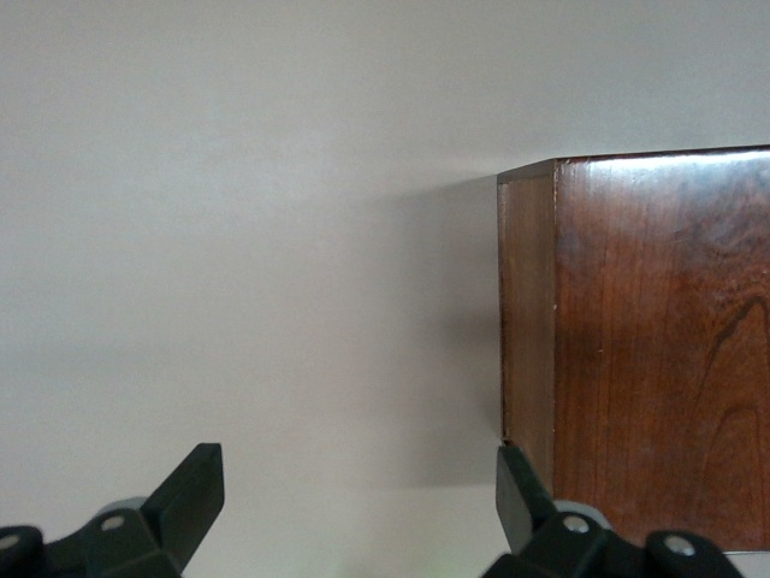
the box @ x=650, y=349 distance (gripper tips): 300 millimetres
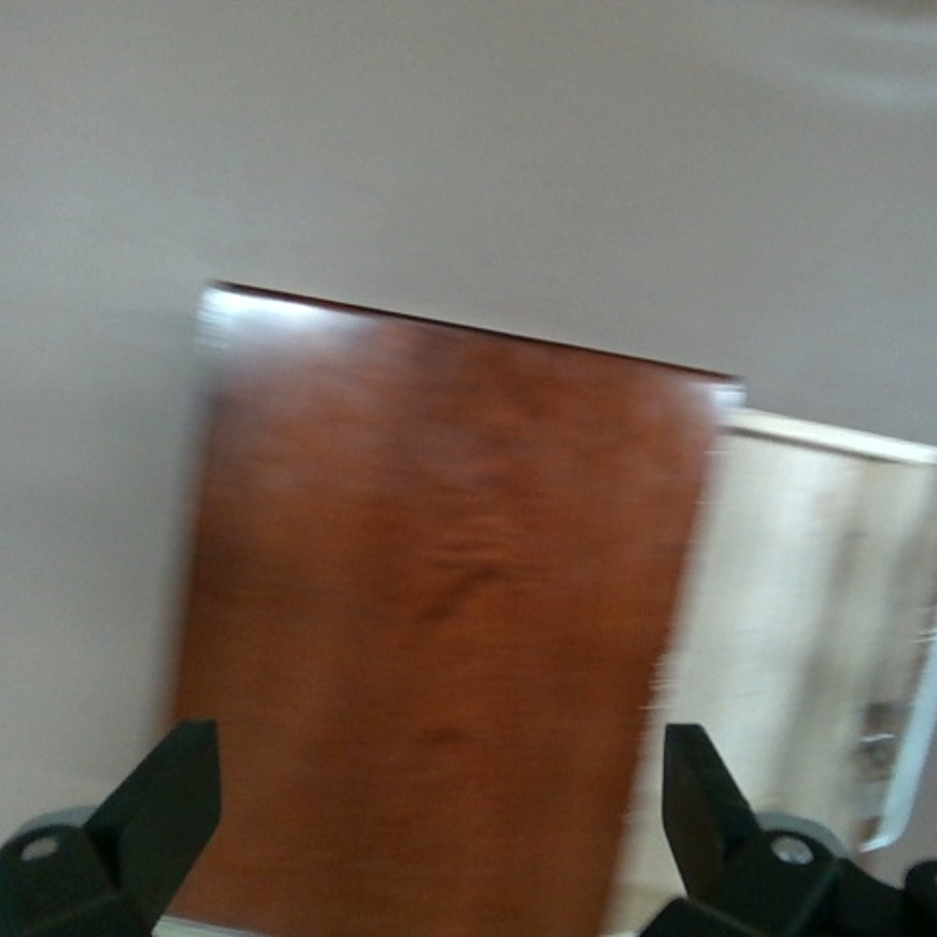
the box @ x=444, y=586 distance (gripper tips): 215 millimetres
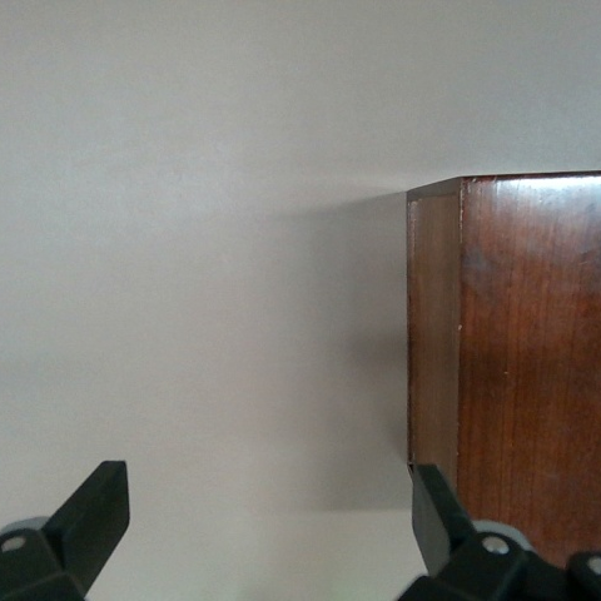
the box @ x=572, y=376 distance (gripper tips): 309 millimetres
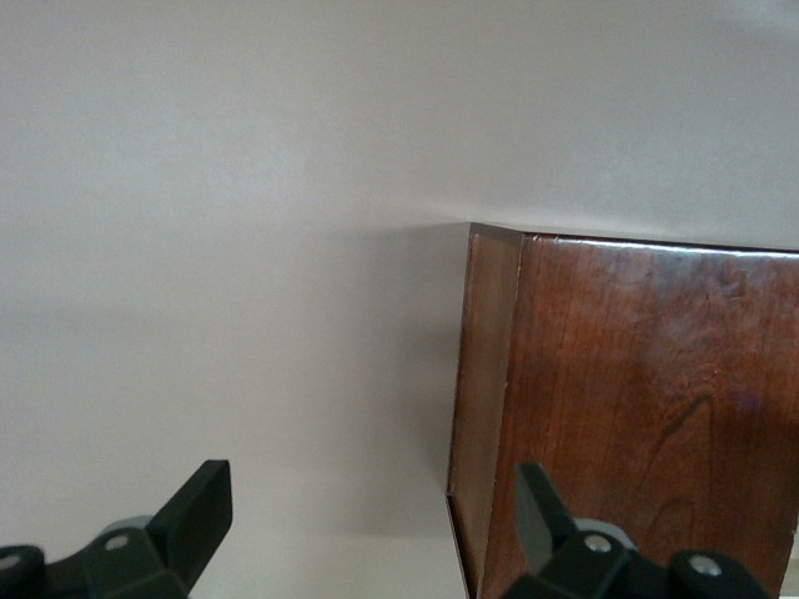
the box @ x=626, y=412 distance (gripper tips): 275 millimetres
